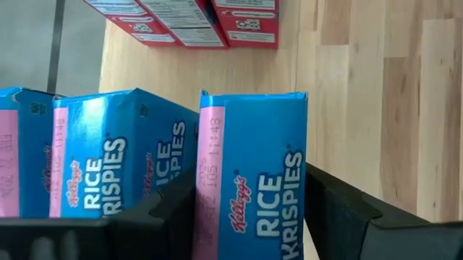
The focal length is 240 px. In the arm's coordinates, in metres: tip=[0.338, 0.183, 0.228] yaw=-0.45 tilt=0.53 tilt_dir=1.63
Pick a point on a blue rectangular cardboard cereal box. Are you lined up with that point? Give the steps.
Blue rectangular cardboard cereal box: at (252, 180)
Going straight down, the gripper lands at: (254, 172)
Offset right in the picture ~ 0.007 m
Offset up in the picture ~ 0.000 m
Picture right, in the arm's axes = (cos(yaw), sin(yaw)) = (cos(-0.45), sin(-0.45)) = (0.900, -0.435)
Picture up, in the arm's axes = (-sin(yaw), cos(yaw)) = (0.435, 0.900)
Move = offset right * picture right + offset up * picture up = 0.007 * (0.900, -0.435) + 0.000 * (0.435, 0.900) = (0.006, -0.003) m
New position = tip + move = (0.338, 0.183) + (0.006, -0.003) = (0.344, 0.180) m
Distance to move = sqrt(0.006**2 + (-0.003)**2) = 0.007 m
Lined up (within 0.02 m)? 0.007 < 0.02, so yes
